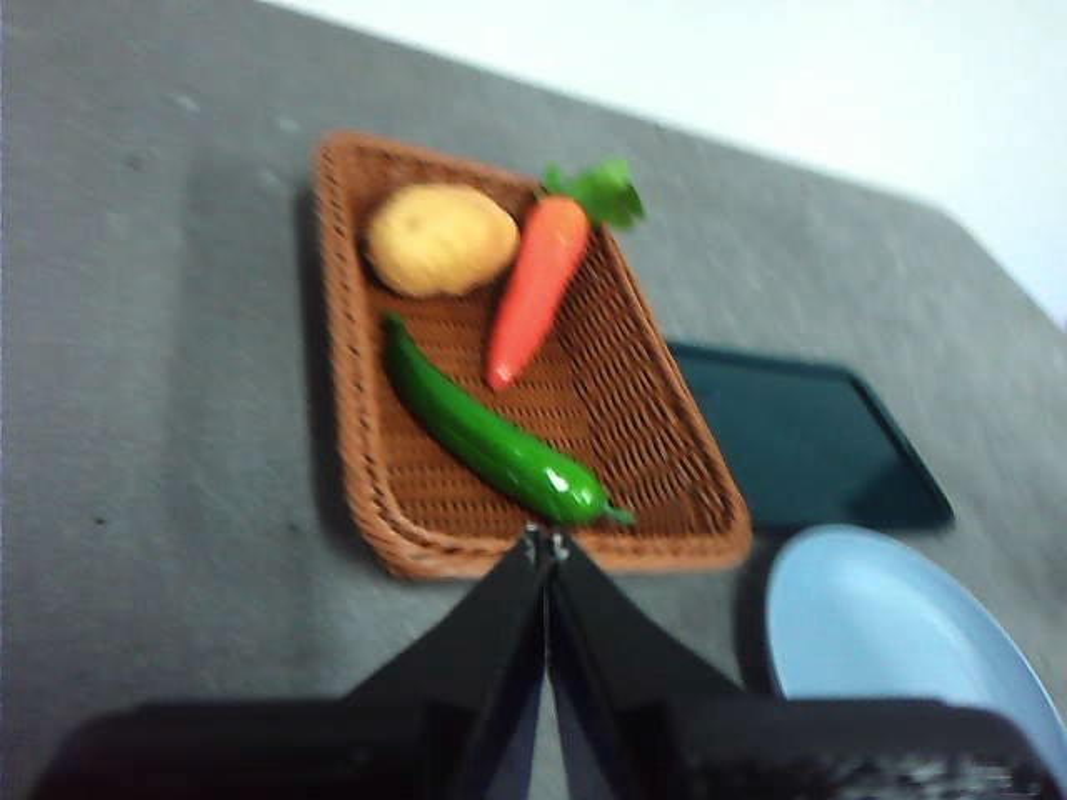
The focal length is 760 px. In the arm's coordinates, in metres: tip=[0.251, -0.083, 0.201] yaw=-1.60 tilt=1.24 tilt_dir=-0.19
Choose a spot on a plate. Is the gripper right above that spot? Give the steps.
Plate: at (884, 640)
Where the gripper would land: below the picture
Error right in the picture ≈ 0.301 m
Error up in the picture ≈ 0.160 m
Picture right, in the arm's axes = (cos(yaw), sin(yaw)) = (cos(-1.60), sin(-1.60)) = (-0.029, -1.000)
Picture up, in the arm's axes = (-sin(yaw), cos(yaw)) = (1.000, -0.029)
Move = error right × picture right + error up × picture up = 0.301 × (-0.029, -1.000) + 0.160 × (1.000, -0.029) = (0.151, -0.306) m
Goal = tip + move = (0.251, -0.083) + (0.151, -0.306) = (0.402, -0.389) m
Length of the move = √(0.151² + (-0.306)²) = 0.341 m
Lined up (within 0.02 m)? 0.341 ≥ 0.02, so no
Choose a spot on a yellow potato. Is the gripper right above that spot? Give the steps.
Yellow potato: at (442, 239)
Where the gripper would land: below the picture
Error right in the picture ≈ -0.010 m
Error up in the picture ≈ 0.293 m
Picture right, in the arm's axes = (cos(yaw), sin(yaw)) = (cos(-1.60), sin(-1.60)) = (-0.029, -1.000)
Picture up, in the arm's axes = (-sin(yaw), cos(yaw)) = (1.000, -0.029)
Move = error right × picture right + error up × picture up = -0.010 × (-0.029, -1.000) + 0.293 × (1.000, -0.029) = (0.293, 0.002) m
Goal = tip + move = (0.251, -0.083) + (0.293, 0.002) = (0.544, -0.081) m
Length of the move = √(0.293² + 0.002²) = 0.293 m
Lined up (within 0.02 m)? 0.293 ≥ 0.02, so no
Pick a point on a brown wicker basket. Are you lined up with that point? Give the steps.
Brown wicker basket: at (364, 452)
Where the gripper would land: below the picture
Error right in the picture ≈ -0.023 m
Error up in the picture ≈ 0.127 m
Picture right, in the arm's axes = (cos(yaw), sin(yaw)) = (cos(-1.60), sin(-1.60)) = (-0.029, -1.000)
Picture up, in the arm's axes = (-sin(yaw), cos(yaw)) = (1.000, -0.029)
Move = error right × picture right + error up × picture up = -0.023 × (-0.029, -1.000) + 0.127 × (1.000, -0.029) = (0.128, 0.019) m
Goal = tip + move = (0.251, -0.083) + (0.128, 0.019) = (0.379, -0.064) m
Length of the move = √(0.128² + 0.019²) = 0.129 m
Lined up (within 0.02 m)? 0.129 ≥ 0.02, so no
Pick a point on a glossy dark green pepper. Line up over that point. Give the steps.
Glossy dark green pepper: at (487, 437)
Where the gripper would land: below the picture
Error right in the picture ≈ 0.034 m
Error up in the picture ≈ 0.179 m
Picture right, in the arm's axes = (cos(yaw), sin(yaw)) = (cos(-1.60), sin(-1.60)) = (-0.029, -1.000)
Picture up, in the arm's axes = (-sin(yaw), cos(yaw)) = (1.000, -0.029)
Move = error right × picture right + error up × picture up = 0.034 × (-0.029, -1.000) + 0.179 × (1.000, -0.029) = (0.178, -0.039) m
Goal = tip + move = (0.251, -0.083) + (0.178, -0.039) = (0.429, -0.122) m
Length of the move = √(0.178² + (-0.039)²) = 0.182 m
Lined up before the move (within 0.02 m)? 0.182 ≥ 0.02, so no
